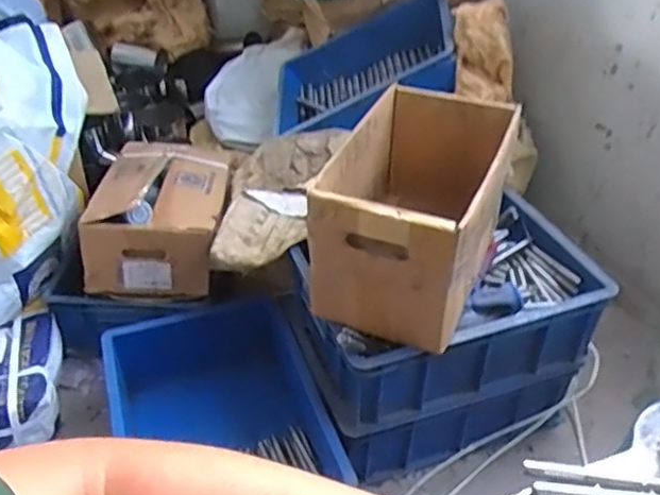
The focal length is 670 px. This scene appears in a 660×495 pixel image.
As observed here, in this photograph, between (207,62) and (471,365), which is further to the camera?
(207,62)

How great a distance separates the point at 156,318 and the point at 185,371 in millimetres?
104

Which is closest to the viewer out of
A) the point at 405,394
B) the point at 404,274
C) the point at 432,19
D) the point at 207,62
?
the point at 404,274

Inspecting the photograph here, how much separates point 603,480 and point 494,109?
56.3cm

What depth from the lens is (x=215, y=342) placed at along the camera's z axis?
3.652 ft

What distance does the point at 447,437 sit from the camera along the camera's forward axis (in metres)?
1.018

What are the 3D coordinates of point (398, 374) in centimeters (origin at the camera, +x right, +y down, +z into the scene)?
(8.8, 16.7, 88.1)

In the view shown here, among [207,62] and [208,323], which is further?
[207,62]

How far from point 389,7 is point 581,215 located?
2.010 feet

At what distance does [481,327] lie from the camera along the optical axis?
0.903 m

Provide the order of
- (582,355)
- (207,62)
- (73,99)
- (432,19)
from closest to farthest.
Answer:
1. (582,355)
2. (73,99)
3. (432,19)
4. (207,62)

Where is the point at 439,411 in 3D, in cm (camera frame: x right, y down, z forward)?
(15.6, 23.6, 96.9)

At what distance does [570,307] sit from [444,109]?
12.96 inches

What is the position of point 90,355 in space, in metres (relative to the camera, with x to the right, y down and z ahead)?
(-0.444, 0.200, 1.209)

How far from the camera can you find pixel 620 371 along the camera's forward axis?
48.60 inches

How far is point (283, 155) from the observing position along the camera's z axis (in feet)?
4.185

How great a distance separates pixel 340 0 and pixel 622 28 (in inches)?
22.42

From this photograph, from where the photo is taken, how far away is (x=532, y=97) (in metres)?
1.510

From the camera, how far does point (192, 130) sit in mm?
1628

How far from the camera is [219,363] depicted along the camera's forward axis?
44.29 inches

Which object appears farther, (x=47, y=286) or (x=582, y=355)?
(x=47, y=286)

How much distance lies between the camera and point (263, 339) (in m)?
1.113

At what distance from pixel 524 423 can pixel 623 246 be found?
0.510 metres
